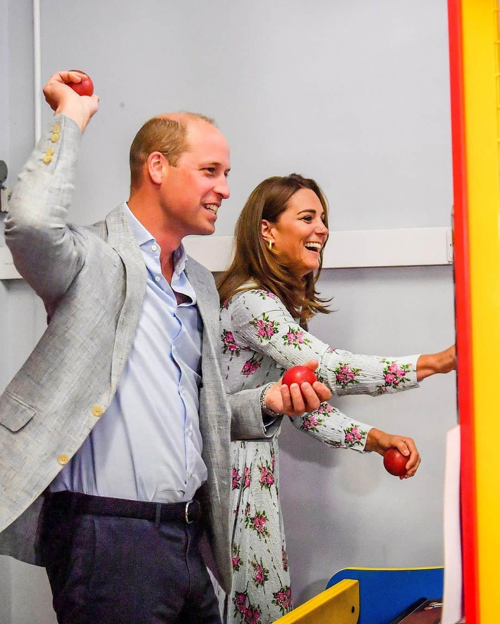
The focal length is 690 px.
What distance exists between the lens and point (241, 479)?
75.2 inches

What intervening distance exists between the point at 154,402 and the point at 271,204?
911 mm

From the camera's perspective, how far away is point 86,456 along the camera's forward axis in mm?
1376

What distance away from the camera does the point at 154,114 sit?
2.56 meters

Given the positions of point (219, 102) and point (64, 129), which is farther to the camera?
point (219, 102)

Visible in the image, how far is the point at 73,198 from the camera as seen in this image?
2.57 m

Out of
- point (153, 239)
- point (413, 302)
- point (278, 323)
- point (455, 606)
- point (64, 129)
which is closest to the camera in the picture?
point (455, 606)

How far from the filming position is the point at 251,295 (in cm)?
193

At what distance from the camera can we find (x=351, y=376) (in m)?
1.80

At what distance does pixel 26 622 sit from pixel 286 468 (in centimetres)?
114

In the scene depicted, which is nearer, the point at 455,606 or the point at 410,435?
the point at 455,606

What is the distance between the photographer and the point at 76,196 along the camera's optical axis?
8.57 ft

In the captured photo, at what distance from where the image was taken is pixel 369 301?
2.34m

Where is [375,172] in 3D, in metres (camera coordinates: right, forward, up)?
(0.42, 2.34, 0.47)

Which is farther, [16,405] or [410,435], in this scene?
[410,435]

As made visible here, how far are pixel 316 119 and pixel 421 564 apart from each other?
5.01ft

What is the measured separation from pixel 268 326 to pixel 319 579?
39.9 inches

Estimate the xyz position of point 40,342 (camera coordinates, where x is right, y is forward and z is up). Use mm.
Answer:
(-392, 1302, -58)

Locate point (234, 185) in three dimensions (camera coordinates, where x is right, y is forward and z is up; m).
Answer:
(-0.05, 2.46, 0.45)

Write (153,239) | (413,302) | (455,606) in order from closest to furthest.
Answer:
(455,606)
(153,239)
(413,302)

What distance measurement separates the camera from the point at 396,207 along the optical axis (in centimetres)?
231

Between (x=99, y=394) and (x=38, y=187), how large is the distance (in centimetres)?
40

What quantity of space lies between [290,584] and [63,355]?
122 centimetres
